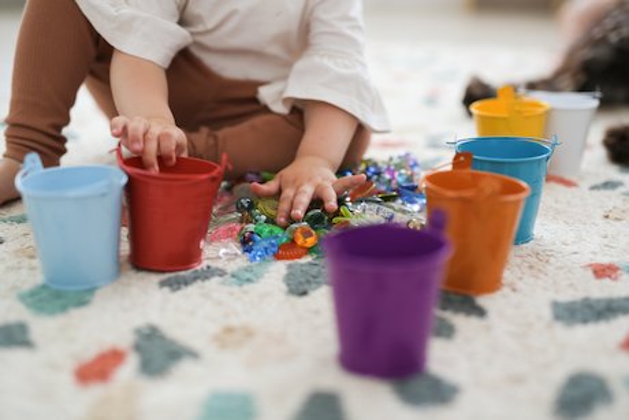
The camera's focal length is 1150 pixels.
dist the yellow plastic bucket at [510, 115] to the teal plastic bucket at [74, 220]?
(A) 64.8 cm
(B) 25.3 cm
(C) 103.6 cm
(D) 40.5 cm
D
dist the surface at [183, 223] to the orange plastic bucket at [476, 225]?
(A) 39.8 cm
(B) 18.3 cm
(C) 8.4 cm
B
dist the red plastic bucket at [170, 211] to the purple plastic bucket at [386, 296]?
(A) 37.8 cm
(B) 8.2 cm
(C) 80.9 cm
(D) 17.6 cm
D
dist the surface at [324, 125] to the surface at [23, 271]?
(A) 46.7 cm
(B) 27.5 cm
B
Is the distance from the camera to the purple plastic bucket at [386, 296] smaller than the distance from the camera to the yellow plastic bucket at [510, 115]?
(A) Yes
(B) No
A
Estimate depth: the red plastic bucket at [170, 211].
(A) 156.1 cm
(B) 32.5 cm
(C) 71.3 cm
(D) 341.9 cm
C
